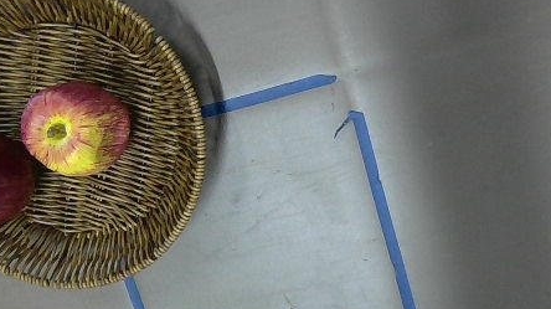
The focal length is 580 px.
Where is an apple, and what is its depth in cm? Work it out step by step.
Position in the image: (75, 123)
Opposite edges: (75, 81), (75, 175)
Apparent size = 175 − 81 = 94 px
Real size ≈ 7.0 cm
Distance = focal length × real size / apparent size = 580 × 7.0 / 94 = 43.2 cm
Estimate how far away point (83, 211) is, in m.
0.503
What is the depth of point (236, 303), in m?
0.524
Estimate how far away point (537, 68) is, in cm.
45.5
